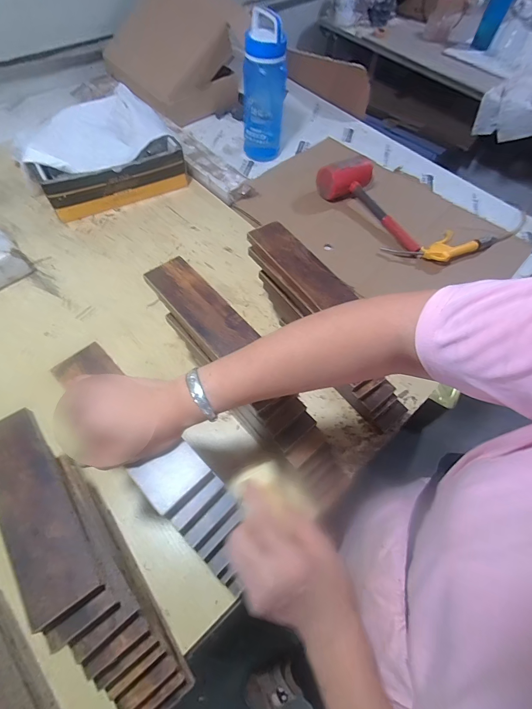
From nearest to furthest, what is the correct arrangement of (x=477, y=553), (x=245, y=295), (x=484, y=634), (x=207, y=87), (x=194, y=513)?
(x=484, y=634) < (x=477, y=553) < (x=194, y=513) < (x=245, y=295) < (x=207, y=87)

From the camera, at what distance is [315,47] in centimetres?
168.9

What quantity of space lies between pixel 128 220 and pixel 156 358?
38.0 centimetres

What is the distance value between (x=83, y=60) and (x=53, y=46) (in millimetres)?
85

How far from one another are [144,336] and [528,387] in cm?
56.8

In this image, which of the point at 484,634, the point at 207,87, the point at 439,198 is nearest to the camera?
the point at 484,634

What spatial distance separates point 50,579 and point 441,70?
1.989m

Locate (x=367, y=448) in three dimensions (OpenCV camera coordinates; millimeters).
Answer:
(161, 148, 537)

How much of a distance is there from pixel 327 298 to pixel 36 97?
4.173ft

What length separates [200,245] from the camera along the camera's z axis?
2.458ft

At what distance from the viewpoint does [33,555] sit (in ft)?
1.063

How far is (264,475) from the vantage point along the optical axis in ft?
1.122

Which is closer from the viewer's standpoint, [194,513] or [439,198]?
[194,513]

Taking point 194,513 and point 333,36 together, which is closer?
point 194,513

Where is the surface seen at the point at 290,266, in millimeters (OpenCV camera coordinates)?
(38, -135, 517)

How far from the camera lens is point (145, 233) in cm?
76.5

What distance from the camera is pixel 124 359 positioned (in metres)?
0.603

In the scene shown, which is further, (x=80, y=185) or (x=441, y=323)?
(x=80, y=185)

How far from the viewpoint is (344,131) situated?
1090 millimetres

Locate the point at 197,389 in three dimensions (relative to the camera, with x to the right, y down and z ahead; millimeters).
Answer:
(-67, 34, 332)

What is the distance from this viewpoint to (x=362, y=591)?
370 millimetres

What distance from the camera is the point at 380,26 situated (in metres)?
1.543

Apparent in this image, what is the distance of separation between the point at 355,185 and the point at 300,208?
14.6 cm
